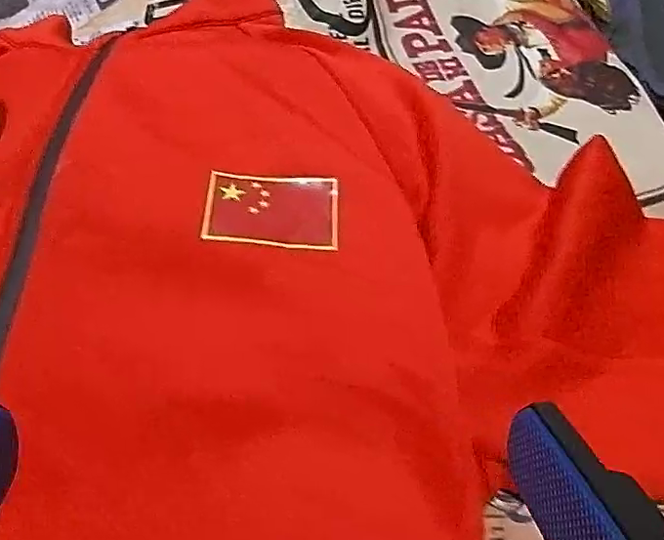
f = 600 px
Q1. the depth at the red jacket located at 197,341?
A1. 8.9 inches.

Q2. Does the point at 348,62 or the point at 355,480 sit farther from the camera?
A2. The point at 348,62.

Q3. Would you say the point at 549,119 is behind the point at 631,322, depth-wise, from the camera's view?
A3. Yes.

Q4. So how far is the red jacket located at 197,341 from the point at 549,119?
A4. 11.6 inches.

